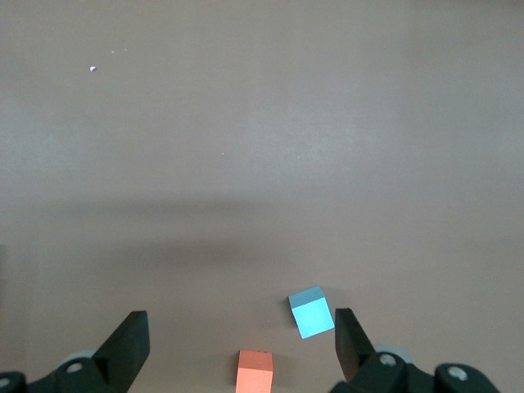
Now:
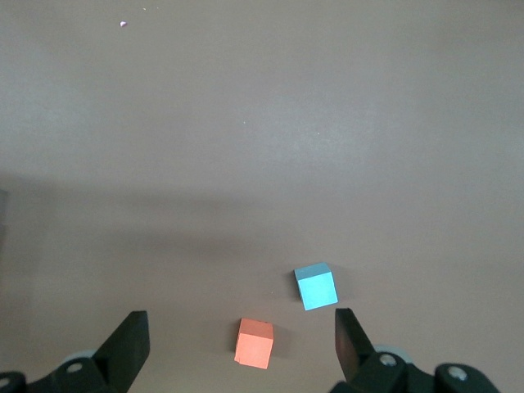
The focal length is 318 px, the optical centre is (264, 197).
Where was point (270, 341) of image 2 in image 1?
[270, 372]
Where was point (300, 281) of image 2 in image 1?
[295, 309]
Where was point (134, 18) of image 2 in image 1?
[103, 61]
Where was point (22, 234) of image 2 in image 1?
[11, 286]
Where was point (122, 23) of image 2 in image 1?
[92, 68]
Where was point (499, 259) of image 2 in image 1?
[496, 265]
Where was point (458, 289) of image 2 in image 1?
[459, 300]
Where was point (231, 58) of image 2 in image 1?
[203, 91]
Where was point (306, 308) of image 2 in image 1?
[303, 336]
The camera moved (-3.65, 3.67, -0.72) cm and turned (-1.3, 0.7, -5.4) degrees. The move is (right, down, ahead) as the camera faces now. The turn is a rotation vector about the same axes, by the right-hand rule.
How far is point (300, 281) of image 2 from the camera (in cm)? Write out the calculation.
Same point in image 1: (295, 309)
Lens distortion: small
Corrected for the turn = (295, 309) rotated by (1.3, -0.7, 5.4) degrees = (281, 303)
Parallax in y = 303 - 281 = 22 px
Pixels from centre = 303 - 197 = 106 px
Depth = (focal length · move down - pixels from centre · move ahead) / parallax = (318 · 3.67 - 106 · (-0.72)) / 22 = (1167.06 - (-76.32)) / 22 = 1243.38 / 22 = 56.5 cm
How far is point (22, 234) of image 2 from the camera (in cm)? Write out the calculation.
Same point in image 1: (11, 286)
Lens distortion: small
Corrected for the turn = (11, 286) rotated by (1.3, -0.7, 5.4) degrees = (-1, 255)
Parallax in x = -1 - 22 = -23 px
Pixels from centre = -1 - 264 = -265 px
Depth = (focal length · move right - pixels from centre · move ahead) / parallax = (318 · (-3.65) - (-265) · (-0.72)) / (-23) = (-1160.7 - 190.8) / (-23) = -1351.5 / (-23) = 58.8 cm
